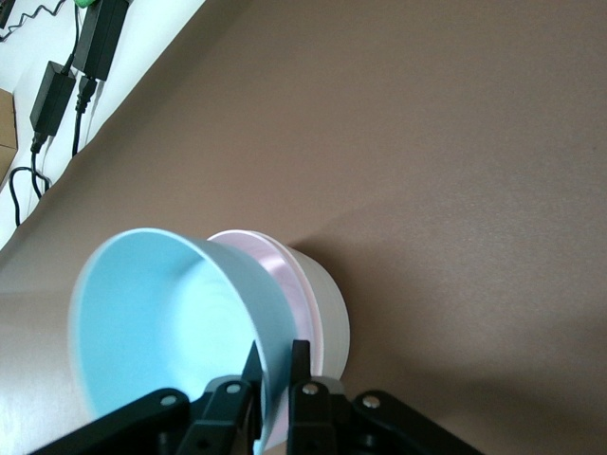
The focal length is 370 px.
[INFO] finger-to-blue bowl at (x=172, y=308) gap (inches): 2.5
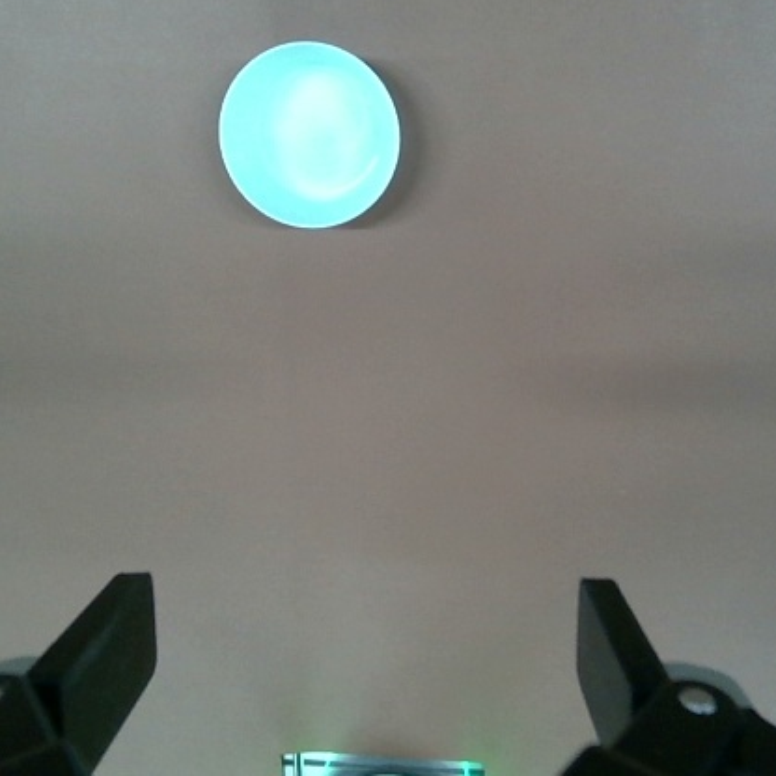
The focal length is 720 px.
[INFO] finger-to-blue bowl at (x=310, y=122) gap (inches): 16.2
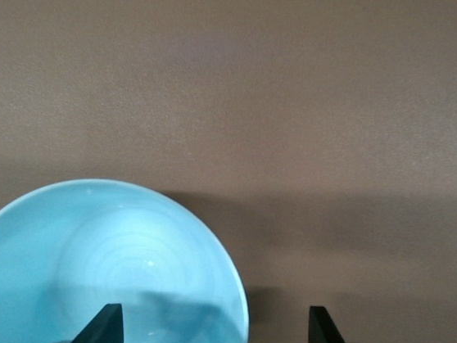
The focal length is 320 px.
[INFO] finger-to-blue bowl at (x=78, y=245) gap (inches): 3.2
